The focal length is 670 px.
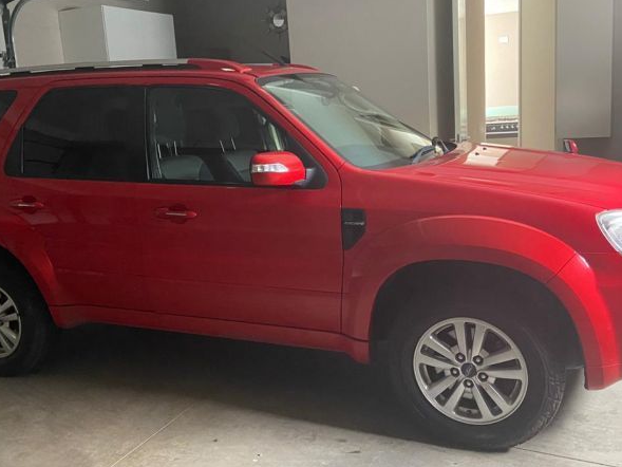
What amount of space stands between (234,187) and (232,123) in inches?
12.7

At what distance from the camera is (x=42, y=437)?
3129mm

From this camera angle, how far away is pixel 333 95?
11.4ft

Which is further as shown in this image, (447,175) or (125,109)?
(125,109)

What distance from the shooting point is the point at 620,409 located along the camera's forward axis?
3.10 meters

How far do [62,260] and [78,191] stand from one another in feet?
1.28

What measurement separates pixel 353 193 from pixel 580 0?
157 inches

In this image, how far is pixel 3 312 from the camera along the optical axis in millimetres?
3708

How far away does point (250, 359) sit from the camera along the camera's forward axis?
3.86 m

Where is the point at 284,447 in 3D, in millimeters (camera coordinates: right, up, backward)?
(-116, -931, -2931)

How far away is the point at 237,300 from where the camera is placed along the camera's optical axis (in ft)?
10.2

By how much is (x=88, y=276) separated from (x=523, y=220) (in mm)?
2155

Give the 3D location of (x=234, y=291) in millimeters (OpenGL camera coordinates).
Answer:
(-355, -268, -3104)

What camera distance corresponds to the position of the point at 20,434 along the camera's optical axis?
3.17 metres

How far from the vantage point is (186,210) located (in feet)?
10.2

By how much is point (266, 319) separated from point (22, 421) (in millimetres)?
1355

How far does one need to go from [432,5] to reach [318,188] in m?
3.64

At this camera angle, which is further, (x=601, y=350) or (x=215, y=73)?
(x=215, y=73)

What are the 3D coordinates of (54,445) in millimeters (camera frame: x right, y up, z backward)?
(-1178, -970, -3057)

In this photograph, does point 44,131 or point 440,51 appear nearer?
point 44,131

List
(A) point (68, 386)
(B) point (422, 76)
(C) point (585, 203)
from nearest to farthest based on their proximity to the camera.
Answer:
(C) point (585, 203) < (A) point (68, 386) < (B) point (422, 76)

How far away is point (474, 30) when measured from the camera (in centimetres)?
864

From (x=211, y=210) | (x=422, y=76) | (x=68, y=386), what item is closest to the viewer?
(x=211, y=210)
